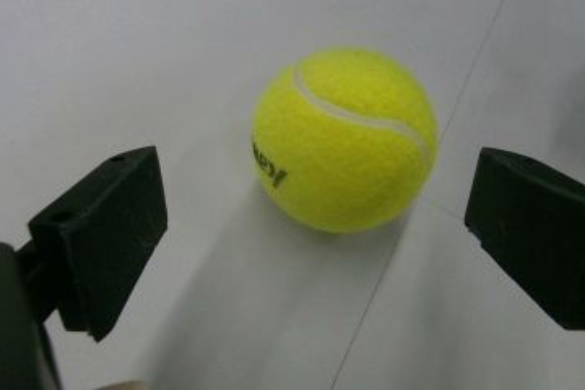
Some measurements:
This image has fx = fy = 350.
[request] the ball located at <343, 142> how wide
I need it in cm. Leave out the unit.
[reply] 6.0
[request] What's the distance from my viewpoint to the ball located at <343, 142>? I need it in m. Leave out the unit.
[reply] 0.101
